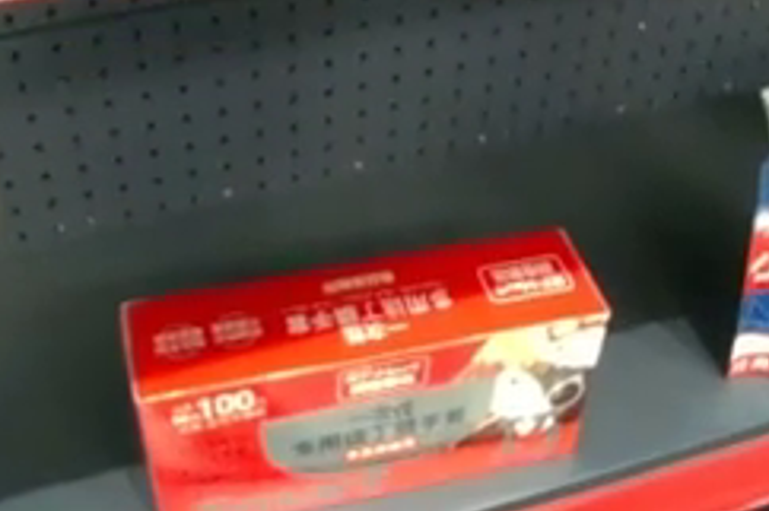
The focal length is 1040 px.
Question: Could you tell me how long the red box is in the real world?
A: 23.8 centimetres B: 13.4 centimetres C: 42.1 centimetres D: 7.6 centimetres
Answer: A

